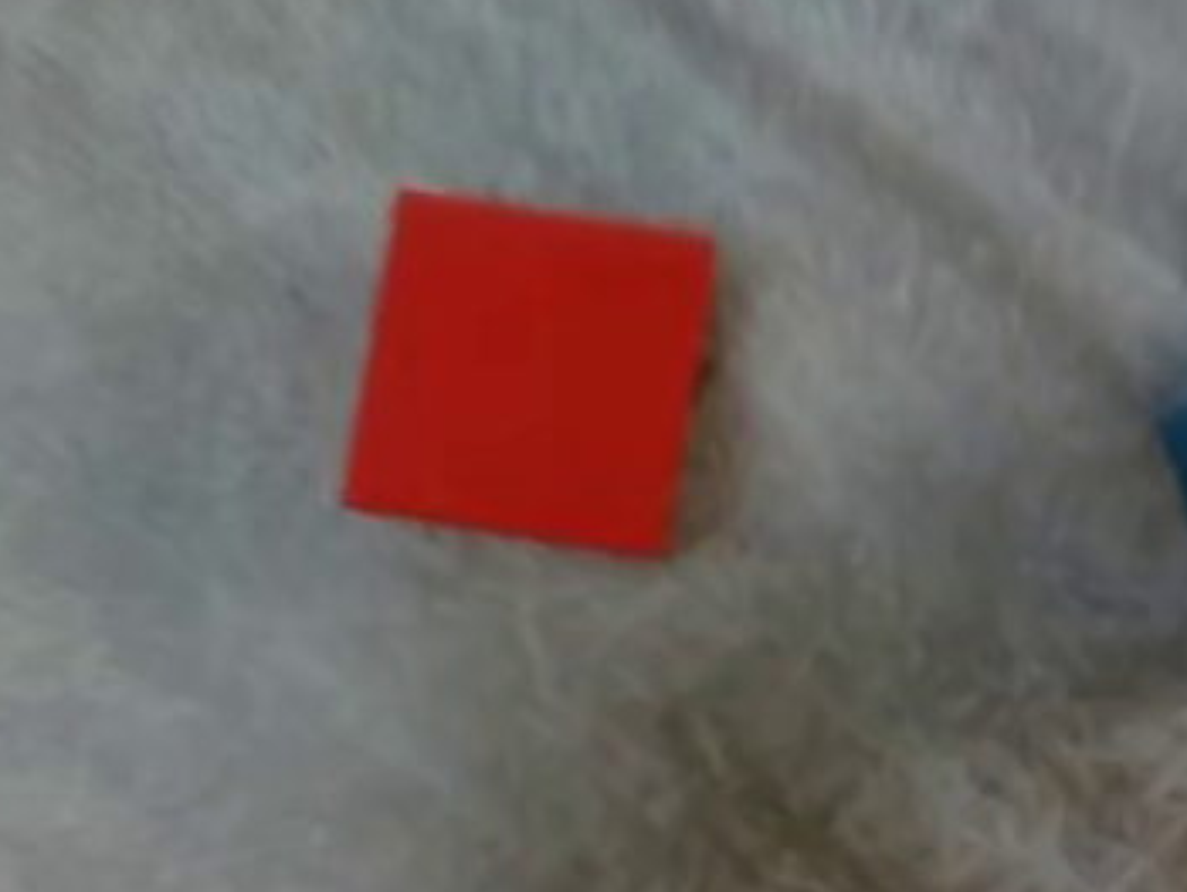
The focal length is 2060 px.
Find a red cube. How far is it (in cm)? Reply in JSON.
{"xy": [534, 374], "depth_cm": 23.4}
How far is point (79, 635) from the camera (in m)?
0.236
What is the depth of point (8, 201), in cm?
23.9
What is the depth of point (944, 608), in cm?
24.6
